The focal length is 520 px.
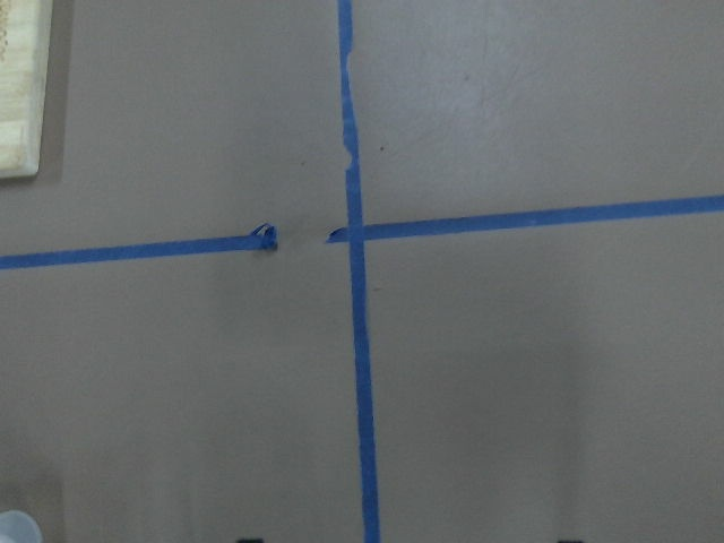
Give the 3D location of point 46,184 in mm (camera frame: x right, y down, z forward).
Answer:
(-228, -61, 376)

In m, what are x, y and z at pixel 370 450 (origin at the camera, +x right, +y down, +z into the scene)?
(0.004, 0.111, 0.320)

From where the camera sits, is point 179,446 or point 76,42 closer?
point 179,446

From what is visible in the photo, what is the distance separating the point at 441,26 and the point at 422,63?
1.18 inches

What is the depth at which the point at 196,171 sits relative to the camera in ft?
1.193

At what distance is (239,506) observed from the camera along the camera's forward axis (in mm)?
324

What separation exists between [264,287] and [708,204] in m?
0.282

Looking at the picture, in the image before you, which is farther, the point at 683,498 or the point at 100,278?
the point at 100,278

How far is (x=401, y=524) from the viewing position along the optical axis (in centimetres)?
31.2

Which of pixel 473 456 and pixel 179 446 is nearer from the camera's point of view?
pixel 473 456

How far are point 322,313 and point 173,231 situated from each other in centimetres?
12.0

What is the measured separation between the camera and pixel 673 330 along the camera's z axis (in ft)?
1.017

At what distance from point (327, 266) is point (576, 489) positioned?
0.200 metres

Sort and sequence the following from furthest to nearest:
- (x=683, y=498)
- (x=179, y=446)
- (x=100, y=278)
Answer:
(x=100, y=278), (x=179, y=446), (x=683, y=498)

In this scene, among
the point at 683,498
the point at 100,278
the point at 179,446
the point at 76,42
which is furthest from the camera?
the point at 76,42

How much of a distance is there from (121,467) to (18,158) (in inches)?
8.80

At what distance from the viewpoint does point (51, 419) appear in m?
0.348

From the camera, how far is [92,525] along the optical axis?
33.3 centimetres

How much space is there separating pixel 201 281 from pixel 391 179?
144 mm

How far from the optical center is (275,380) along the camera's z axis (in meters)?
0.334

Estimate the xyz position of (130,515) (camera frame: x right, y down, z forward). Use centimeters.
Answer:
(-14.8, 15.6, 33.1)

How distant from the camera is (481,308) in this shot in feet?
1.068

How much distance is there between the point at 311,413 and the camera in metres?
0.328
